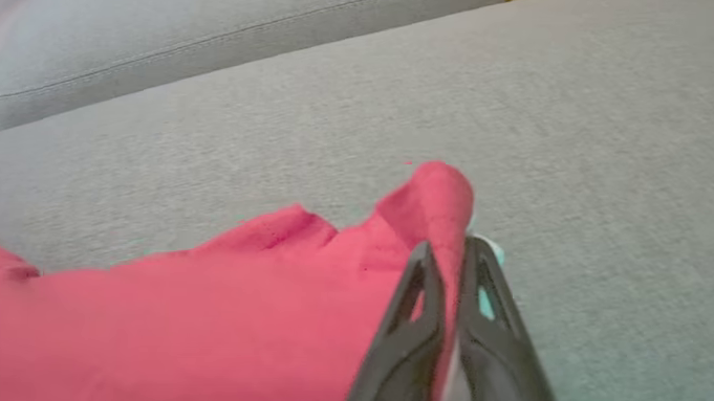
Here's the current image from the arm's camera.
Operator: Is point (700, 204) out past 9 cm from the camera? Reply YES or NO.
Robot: YES.
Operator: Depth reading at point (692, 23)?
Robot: 29.5 cm.
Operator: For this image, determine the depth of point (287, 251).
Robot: 18.3 cm.
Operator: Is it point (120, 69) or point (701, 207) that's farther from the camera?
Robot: Point (120, 69).
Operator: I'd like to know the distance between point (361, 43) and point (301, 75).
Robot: 5.9 cm.
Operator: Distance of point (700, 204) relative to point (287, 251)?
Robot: 15.6 cm.
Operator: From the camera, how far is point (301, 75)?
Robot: 33.2 cm.
